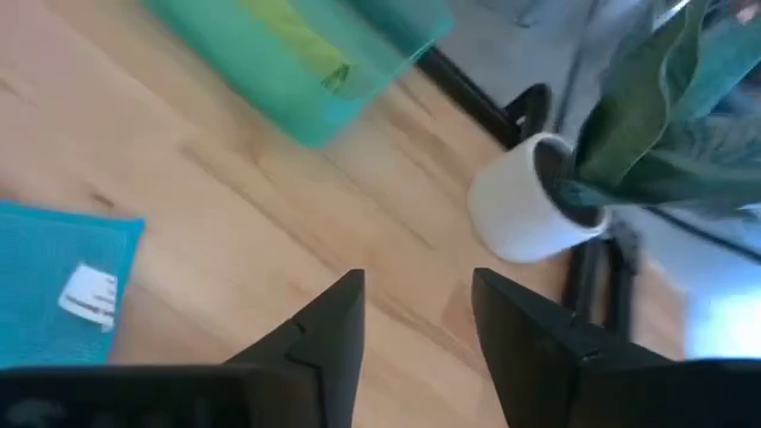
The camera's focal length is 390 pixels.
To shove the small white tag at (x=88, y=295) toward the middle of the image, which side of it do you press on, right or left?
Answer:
left
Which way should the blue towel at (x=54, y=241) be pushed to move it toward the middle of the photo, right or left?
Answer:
right
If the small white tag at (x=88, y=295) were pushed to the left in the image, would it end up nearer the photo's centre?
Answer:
no
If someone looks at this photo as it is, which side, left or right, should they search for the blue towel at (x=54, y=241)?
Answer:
left
